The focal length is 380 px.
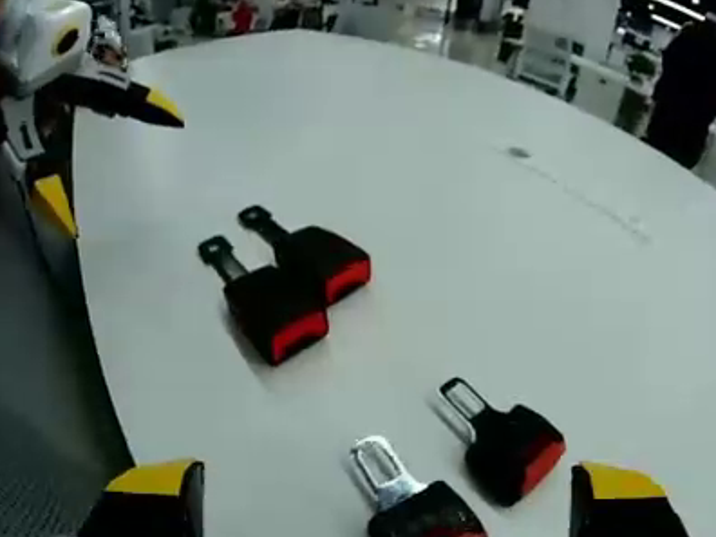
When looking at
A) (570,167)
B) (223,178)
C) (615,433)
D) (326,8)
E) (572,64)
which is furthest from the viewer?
(326,8)

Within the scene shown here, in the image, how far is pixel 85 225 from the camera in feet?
1.18

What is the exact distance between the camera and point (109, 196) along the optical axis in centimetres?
40.4

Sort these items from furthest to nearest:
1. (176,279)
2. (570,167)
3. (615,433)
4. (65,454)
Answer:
(570,167) > (176,279) > (615,433) > (65,454)

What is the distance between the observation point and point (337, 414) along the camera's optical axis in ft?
0.75

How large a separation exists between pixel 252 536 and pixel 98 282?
258 mm

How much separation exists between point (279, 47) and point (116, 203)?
104.7cm

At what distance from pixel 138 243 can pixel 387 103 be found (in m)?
0.54

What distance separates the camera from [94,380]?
0.769 ft

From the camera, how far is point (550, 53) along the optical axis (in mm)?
2450

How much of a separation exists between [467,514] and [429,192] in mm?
354

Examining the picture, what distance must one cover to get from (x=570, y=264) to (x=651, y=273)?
13.0 cm

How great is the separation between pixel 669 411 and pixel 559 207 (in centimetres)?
30.0

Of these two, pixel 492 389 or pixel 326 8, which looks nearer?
pixel 492 389

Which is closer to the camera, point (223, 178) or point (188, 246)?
point (188, 246)

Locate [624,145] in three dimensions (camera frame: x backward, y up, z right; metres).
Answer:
(-0.739, 0.308, 0.646)

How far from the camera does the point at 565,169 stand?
55.3 centimetres

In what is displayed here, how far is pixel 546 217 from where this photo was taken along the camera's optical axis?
1.398ft

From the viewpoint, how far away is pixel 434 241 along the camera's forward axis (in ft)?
1.21

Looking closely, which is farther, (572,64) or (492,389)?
(572,64)

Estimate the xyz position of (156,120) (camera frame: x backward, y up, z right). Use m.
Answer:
(-0.300, 0.137, -0.185)

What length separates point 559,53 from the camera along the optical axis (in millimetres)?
2408

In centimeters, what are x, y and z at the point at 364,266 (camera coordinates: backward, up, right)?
(-30.1, 0.1, 0.5)
